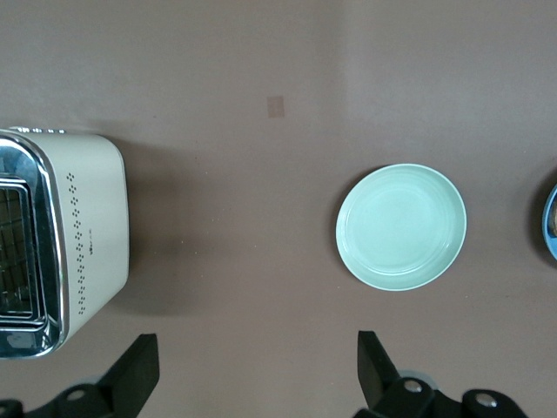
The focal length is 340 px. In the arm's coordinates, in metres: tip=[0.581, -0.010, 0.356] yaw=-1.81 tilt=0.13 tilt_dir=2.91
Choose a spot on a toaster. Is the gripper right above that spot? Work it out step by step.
Toaster: pixel (64, 230)
Where the gripper would land: (274, 201)
Gap right in the image ≈ -0.218 m
Gap up in the image ≈ 0.006 m (measured in the arm's xy plane; from this camera angle, the point appears below the landing spot)
Image right, in the arm's axes = (cos(yaw), sin(yaw)) = (cos(-1.81), sin(-1.81)) = (-0.237, -0.972)
Image up, in the arm's axes = (-sin(yaw), cos(yaw)) = (0.972, -0.237)
Move = gap right × image right + gap up × image up = -0.218 × (-0.237, -0.972) + 0.006 × (0.972, -0.237) = (0.057, 0.210) m
Goal = tip + move = (0.581, -0.010) + (0.057, 0.210) = (0.638, 0.200) m
Distance to move = √(0.057² + 0.210²) = 0.218 m
Lined up (within 0.02 m)? 0.218 ≥ 0.02, so no
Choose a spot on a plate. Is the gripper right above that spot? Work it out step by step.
Plate: pixel (401, 222)
Where the gripper would land: (274, 201)
Gap right in the image ≈ 0.196 m
Gap up in the image ≈ -0.037 m
Image right, in the arm's axes = (cos(yaw), sin(yaw)) = (cos(-1.81), sin(-1.81)) = (-0.237, -0.972)
Image up, in the arm's axes = (-sin(yaw), cos(yaw)) = (0.972, -0.237)
Move = gap right × image right + gap up × image up = 0.196 × (-0.237, -0.972) + (-0.037) × (0.972, -0.237) = (-0.082, -0.182) m
Goal = tip + move = (0.581, -0.010) + (-0.082, -0.182) = (0.499, -0.192) m
Distance to move = √((-0.082)² + (-0.182)²) = 0.200 m
Lined up (within 0.02 m)? 0.200 ≥ 0.02, so no
